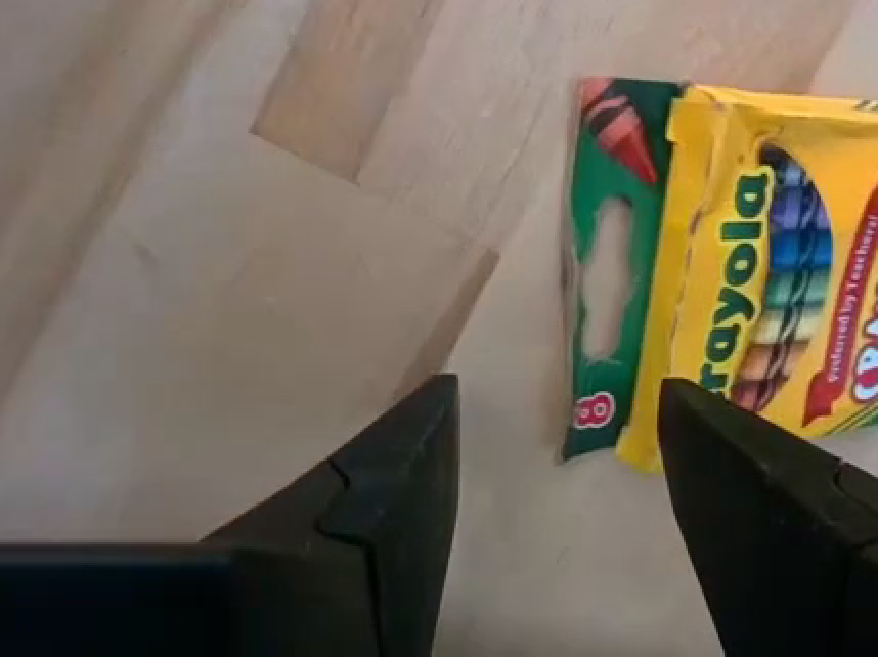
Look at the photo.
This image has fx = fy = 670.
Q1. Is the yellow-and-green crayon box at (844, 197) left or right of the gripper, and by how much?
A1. 0.056 meters to the right

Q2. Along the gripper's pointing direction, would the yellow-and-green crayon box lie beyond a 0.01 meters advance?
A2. Yes

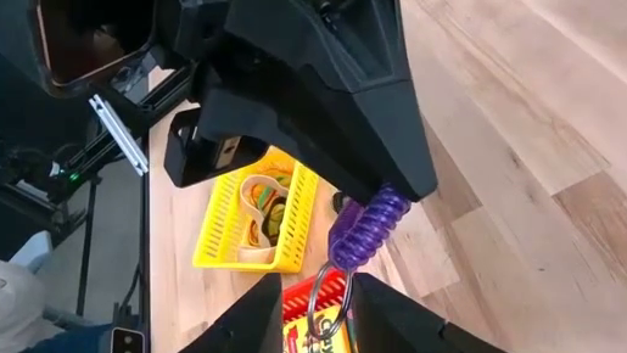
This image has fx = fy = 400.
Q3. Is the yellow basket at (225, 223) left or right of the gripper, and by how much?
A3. 0.082 meters to the left

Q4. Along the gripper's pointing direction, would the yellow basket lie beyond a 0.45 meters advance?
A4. No

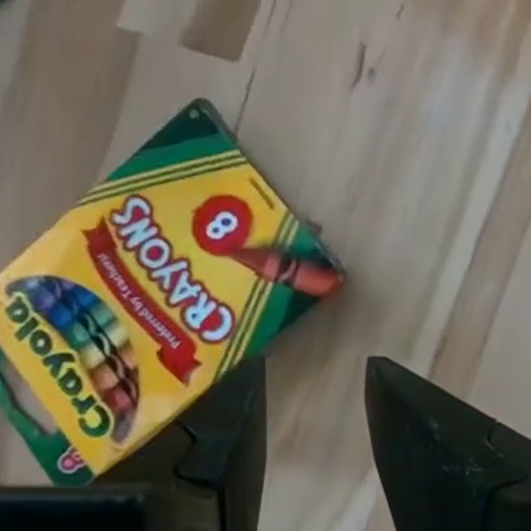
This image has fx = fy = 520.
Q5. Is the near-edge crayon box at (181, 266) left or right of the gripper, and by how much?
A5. 0.035 meters to the left

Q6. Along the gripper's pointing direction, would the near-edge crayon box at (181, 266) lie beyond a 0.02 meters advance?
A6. Yes

